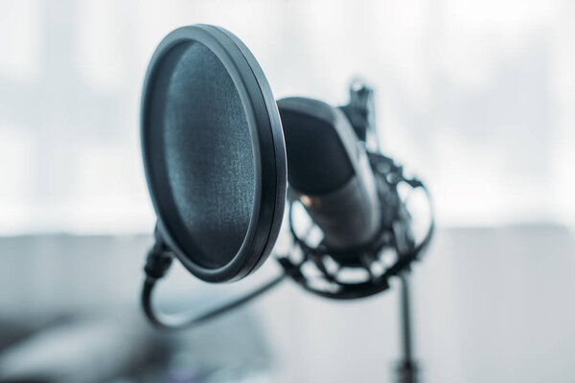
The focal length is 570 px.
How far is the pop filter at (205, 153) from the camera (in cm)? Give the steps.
Opposite edges: (199, 24), (228, 282)
True size parallel to the image plane ~ 17.7 cm
Apparent size = sqrt((228 - 199)**2 + (282 - 24)**2) = 260 px
Distance from the camera = focal length * true size / apparent size = 570 * 17.7 / 260 = 38.8 cm
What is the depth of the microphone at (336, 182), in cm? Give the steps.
Opposite edges: (310, 98), (340, 249)
True size parallel to the image plane ~ 11.7 cm
Apparent size = sqrt((340 - 310)**2 + (249 - 98)**2) = 154 px
Distance from the camera = focal length * true size / apparent size = 570 * 11.7 / 154 = 43.3 cm
